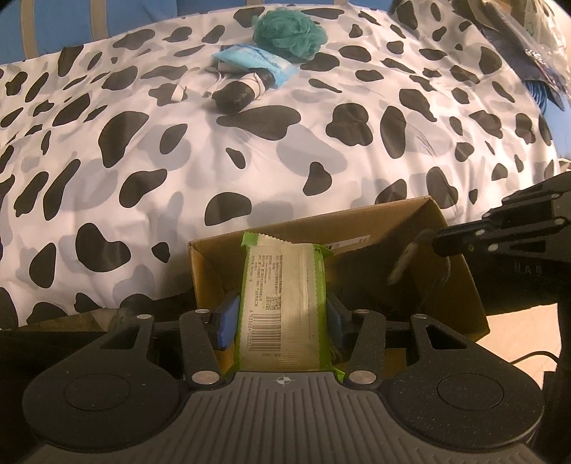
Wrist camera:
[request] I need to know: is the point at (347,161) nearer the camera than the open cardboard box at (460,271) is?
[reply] No
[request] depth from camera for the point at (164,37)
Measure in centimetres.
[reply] Around 43.1cm.
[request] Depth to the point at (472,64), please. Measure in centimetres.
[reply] The point at (472,64) sits about 40.5cm away.
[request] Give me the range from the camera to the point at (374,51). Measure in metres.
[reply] 0.443m from the camera.
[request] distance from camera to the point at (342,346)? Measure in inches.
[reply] 3.9in from the camera.
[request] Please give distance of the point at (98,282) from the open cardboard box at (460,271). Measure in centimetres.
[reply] Looks like 41.6cm.
